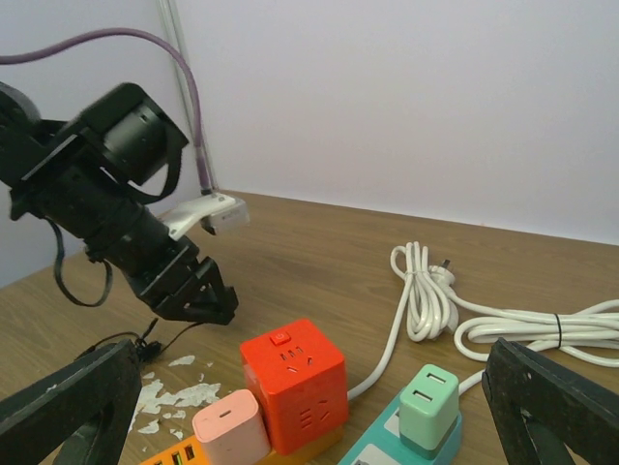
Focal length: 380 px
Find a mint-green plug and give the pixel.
column 428, row 405
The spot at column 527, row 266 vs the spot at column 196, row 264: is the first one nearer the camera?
no
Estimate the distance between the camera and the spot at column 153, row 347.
approximately 41.4 cm
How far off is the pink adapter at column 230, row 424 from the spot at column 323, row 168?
approximately 58.0 cm
